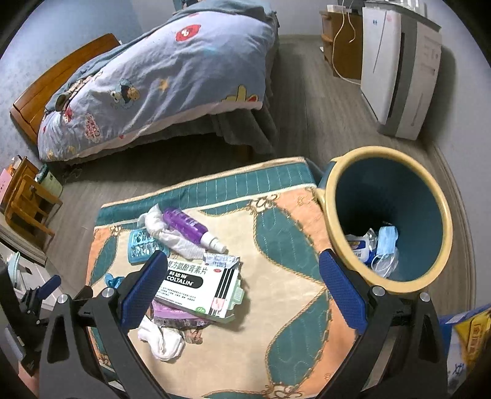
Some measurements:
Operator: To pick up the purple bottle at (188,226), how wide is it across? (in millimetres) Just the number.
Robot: 33
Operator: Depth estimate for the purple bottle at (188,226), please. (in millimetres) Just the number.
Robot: 287
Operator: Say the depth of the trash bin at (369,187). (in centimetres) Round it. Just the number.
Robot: 33
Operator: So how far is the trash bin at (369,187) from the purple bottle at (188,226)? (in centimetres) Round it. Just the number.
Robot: 36
